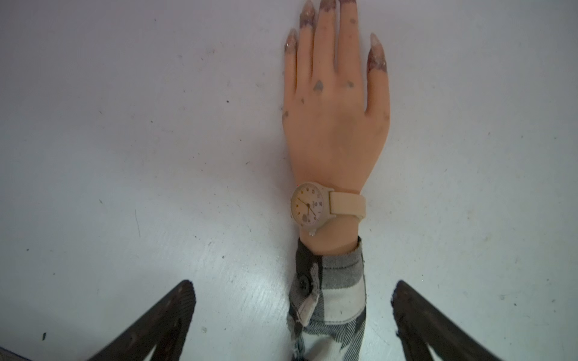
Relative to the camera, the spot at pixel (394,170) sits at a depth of 195mm.
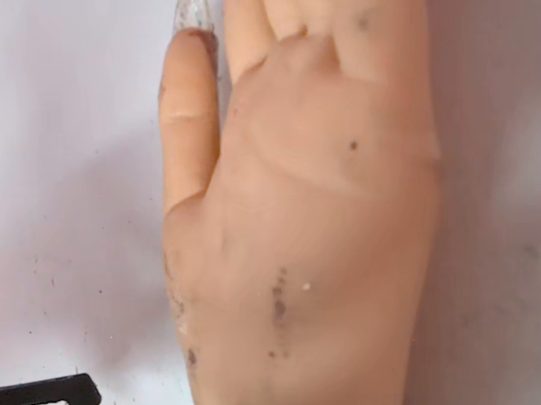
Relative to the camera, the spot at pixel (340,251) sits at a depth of 99mm.
